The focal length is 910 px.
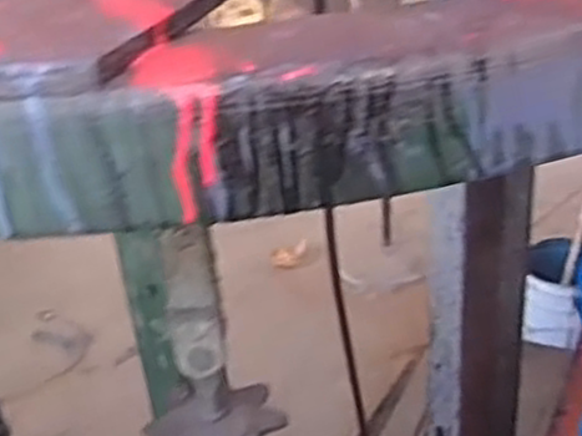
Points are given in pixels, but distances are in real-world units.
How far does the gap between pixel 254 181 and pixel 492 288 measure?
0.876 metres

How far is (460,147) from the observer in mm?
393

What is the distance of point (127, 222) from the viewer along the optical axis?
0.383 m

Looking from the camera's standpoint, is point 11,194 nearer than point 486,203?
Yes

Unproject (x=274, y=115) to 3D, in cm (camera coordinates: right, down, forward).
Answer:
(-0.6, -4.1, 36.8)

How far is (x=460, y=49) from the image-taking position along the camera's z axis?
0.374m

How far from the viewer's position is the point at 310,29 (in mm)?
387

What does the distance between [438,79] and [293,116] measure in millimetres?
62

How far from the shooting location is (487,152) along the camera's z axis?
0.400 m

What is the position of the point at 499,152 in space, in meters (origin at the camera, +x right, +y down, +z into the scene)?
(0.092, -0.029, 0.401)

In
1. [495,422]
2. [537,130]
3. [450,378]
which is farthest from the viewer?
[495,422]

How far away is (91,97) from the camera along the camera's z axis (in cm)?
35.8

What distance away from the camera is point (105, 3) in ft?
1.304

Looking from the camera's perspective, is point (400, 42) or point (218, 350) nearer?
point (400, 42)

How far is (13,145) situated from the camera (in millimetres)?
367

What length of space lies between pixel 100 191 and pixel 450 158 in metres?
0.149

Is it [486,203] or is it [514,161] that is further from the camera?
[486,203]

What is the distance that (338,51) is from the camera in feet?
1.210

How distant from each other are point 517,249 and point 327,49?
828 millimetres

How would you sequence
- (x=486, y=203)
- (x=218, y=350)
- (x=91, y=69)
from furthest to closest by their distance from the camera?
(x=486, y=203)
(x=218, y=350)
(x=91, y=69)

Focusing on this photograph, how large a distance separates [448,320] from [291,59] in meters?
0.553

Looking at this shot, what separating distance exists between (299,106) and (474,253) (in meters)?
0.850

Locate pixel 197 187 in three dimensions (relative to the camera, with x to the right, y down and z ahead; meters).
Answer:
(-0.038, -0.012, 0.379)
